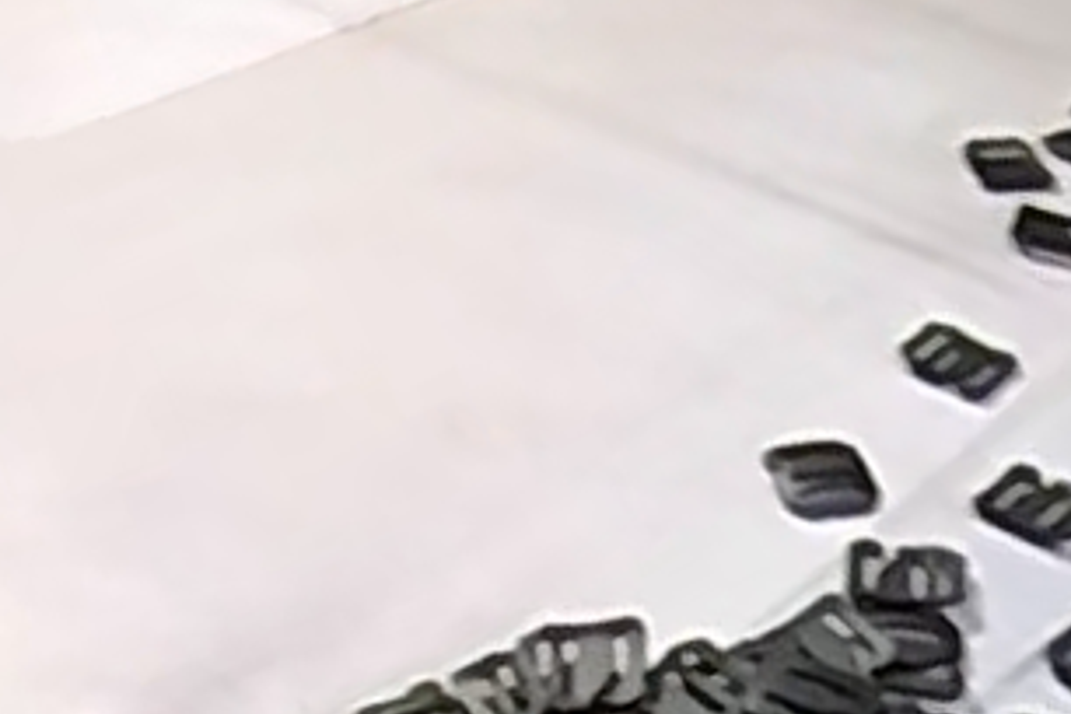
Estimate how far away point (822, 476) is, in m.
0.652
